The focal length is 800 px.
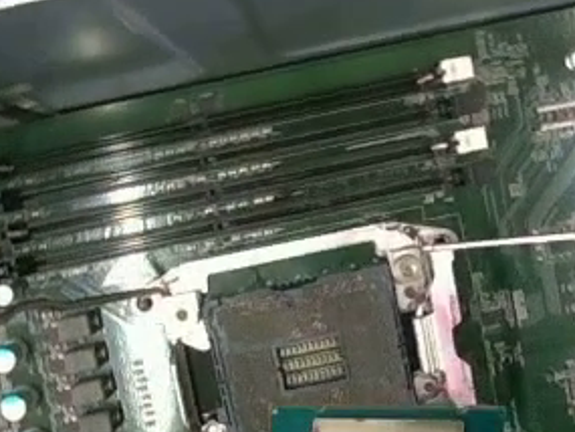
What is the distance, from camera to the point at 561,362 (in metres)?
0.246

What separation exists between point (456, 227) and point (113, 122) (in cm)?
11.2

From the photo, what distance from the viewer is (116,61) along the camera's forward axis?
20.9 centimetres

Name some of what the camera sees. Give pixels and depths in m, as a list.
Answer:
- socket (307, 356): 0.248 m

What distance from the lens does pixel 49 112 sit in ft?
0.834

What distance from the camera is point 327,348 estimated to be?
0.812ft

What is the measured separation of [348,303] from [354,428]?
0.097 metres

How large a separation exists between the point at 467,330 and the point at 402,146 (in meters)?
0.061

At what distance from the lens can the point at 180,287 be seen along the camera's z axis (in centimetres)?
25.2

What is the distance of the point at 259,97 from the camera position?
248 millimetres

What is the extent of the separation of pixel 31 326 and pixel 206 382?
0.193 ft

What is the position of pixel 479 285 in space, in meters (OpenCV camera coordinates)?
(0.060, 0.022, 0.247)

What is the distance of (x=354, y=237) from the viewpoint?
0.247 m

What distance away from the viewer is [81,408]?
0.257 metres

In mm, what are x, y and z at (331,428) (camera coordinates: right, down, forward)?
(8, 39, 148)
